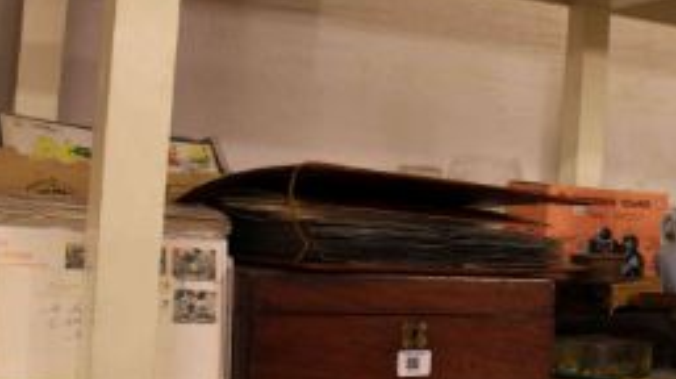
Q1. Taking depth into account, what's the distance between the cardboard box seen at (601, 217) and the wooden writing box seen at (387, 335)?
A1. approximately 2.2 feet

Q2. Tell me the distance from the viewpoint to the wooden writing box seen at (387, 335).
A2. approximately 5.8 feet

